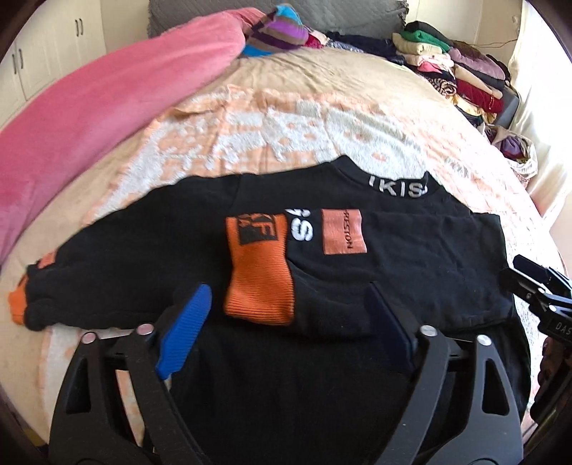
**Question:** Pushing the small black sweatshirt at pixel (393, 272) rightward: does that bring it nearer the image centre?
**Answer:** No.

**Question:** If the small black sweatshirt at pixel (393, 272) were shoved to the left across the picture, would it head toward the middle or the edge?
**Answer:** The middle.

